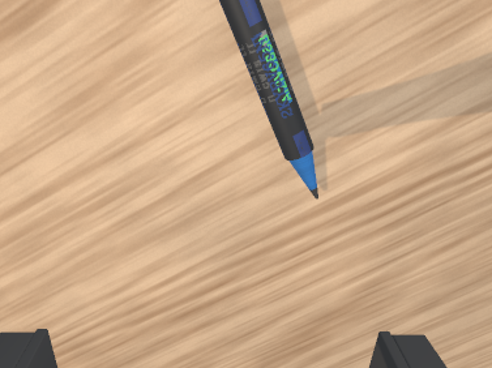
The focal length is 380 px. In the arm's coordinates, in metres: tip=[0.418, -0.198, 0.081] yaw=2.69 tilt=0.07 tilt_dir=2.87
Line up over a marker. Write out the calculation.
Marker: pixel (264, 64)
Where the gripper would land: (200, 165)
Offset right in the image ≈ 0.025 m
Offset up in the image ≈ 0.047 m
Image right, in the arm's axes = (cos(yaw), sin(yaw)) = (cos(2.69), sin(2.69)) = (-0.900, 0.436)
Image up, in the arm's axes = (-sin(yaw), cos(yaw)) = (-0.436, -0.900)
Move = offset right * image right + offset up * image up = 0.025 * (-0.900, 0.436) + 0.047 * (-0.436, -0.900) = (-0.043, -0.031) m
New position = tip + move = (0.418, -0.198) + (-0.043, -0.031) = (0.375, -0.229) m
Distance to move = sqrt((-0.043)^2 + (-0.031)^2) = 0.053 m
Lined up before the move (within 0.02 m)? 0.053 >= 0.02, so no
